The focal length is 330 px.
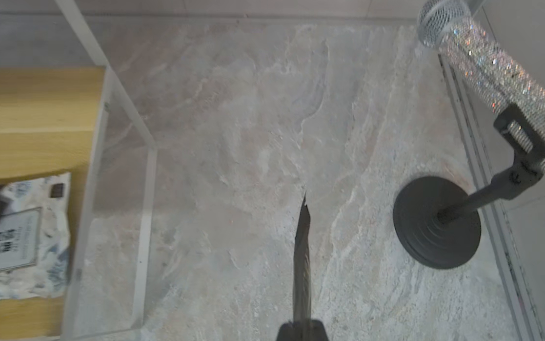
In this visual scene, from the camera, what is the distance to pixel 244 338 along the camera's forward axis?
380 mm

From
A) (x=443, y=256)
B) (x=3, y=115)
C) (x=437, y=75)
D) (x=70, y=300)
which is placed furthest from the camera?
(x=437, y=75)

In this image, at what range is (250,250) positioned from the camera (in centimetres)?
41.1

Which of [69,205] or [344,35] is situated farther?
[344,35]

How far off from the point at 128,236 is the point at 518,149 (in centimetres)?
42.0

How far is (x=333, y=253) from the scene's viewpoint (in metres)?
0.412

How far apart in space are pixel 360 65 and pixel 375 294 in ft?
1.050

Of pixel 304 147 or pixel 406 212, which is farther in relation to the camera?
pixel 304 147

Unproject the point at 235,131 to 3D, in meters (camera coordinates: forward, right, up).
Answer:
(0.469, -0.051, 0.052)

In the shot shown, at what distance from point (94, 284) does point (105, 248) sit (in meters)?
0.036

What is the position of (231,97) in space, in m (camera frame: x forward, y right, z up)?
(0.489, -0.059, 0.102)

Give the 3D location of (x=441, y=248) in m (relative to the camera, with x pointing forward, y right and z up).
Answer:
(0.402, 0.213, -0.091)

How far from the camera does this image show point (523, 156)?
0.253 m

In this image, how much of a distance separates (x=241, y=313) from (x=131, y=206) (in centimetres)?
18.5

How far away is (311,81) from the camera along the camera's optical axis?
50.1cm

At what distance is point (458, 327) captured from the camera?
38.6 cm

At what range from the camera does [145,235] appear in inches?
16.45

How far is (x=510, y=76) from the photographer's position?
10.01 inches

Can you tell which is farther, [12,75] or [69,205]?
[12,75]

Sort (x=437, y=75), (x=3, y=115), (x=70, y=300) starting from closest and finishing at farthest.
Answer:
(x=70, y=300)
(x=3, y=115)
(x=437, y=75)

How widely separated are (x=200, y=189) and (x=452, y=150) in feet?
1.188

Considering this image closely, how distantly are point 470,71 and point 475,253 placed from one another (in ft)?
0.809

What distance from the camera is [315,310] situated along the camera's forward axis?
15.39 inches
